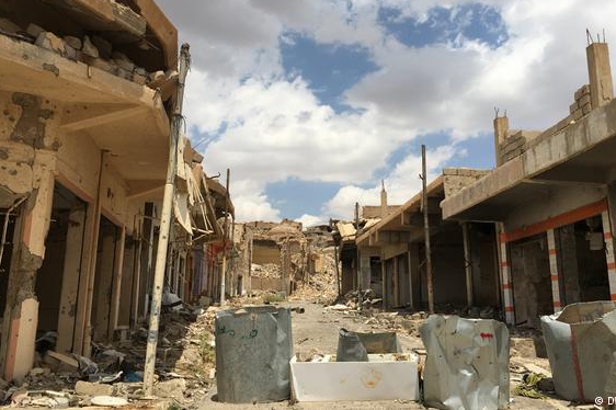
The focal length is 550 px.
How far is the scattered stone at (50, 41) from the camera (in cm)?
627.0
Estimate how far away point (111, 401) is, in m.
5.85
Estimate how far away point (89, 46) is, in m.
6.84
